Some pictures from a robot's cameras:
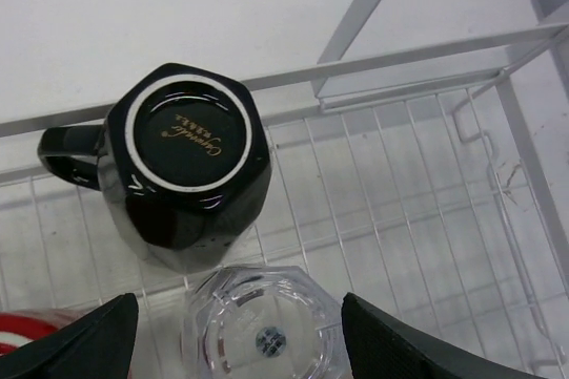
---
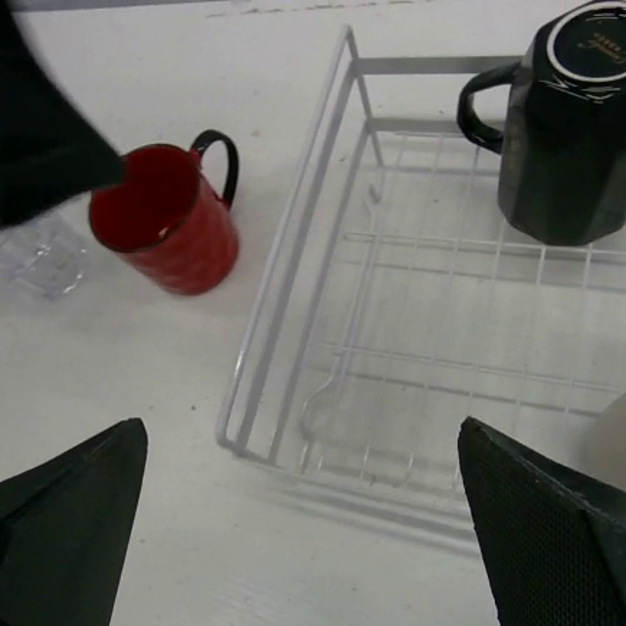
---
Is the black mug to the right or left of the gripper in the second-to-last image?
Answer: left
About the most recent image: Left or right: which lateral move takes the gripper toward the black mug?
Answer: right
